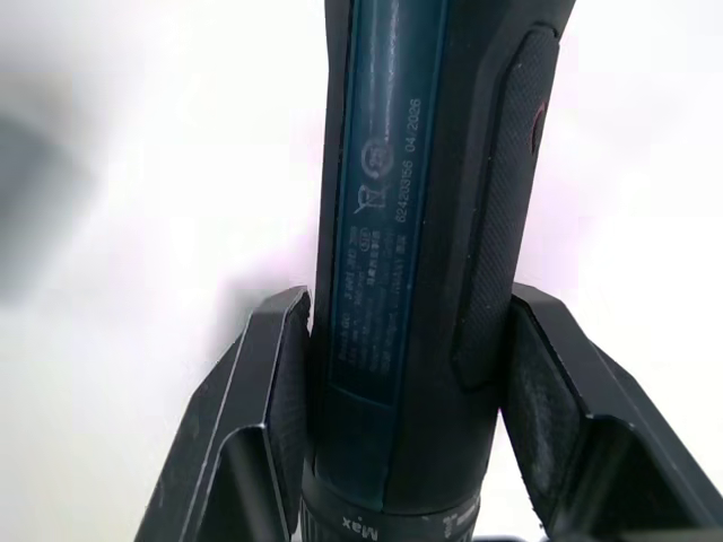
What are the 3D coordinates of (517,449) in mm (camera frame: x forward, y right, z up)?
(78, 29, -33)

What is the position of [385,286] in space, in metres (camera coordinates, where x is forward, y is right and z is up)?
(0.066, 0.004, -0.003)

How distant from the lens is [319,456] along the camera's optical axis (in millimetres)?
81

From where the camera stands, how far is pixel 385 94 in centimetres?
6.1

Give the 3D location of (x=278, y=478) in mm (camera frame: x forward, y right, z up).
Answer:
(64, -11, -31)

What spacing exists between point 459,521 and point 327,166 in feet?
0.23

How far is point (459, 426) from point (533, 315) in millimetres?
22

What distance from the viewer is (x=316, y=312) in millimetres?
79

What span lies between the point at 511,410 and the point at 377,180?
48mm

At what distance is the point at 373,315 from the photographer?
0.07 metres

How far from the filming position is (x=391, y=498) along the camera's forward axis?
0.08 metres

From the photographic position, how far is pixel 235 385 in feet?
0.21

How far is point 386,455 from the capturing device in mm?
74

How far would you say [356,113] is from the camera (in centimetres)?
6.4

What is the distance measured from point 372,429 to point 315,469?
1.8 centimetres

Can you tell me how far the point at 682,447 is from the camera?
0.180 ft

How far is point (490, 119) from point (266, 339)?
0.05 meters
